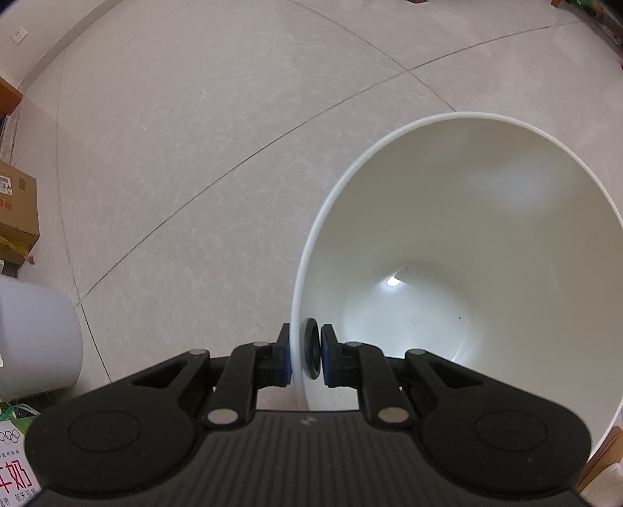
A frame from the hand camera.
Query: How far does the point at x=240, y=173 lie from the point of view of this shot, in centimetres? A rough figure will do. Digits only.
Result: 46
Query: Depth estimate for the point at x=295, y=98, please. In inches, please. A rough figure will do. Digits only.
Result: 19
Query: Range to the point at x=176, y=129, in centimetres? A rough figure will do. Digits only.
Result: 50
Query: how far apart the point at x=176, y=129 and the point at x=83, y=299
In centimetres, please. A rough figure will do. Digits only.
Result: 39
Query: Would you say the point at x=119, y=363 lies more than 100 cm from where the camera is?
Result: No
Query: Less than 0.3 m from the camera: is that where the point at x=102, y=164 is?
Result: No
